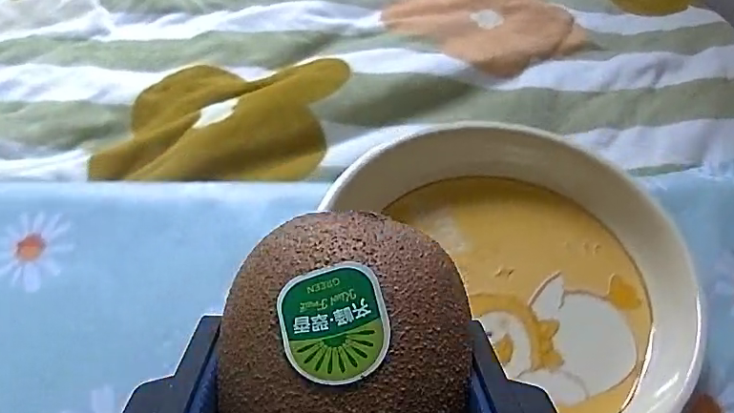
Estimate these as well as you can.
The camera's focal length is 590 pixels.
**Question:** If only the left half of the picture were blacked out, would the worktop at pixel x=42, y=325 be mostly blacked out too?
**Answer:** yes

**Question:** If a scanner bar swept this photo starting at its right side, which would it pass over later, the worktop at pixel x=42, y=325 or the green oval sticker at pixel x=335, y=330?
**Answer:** the worktop

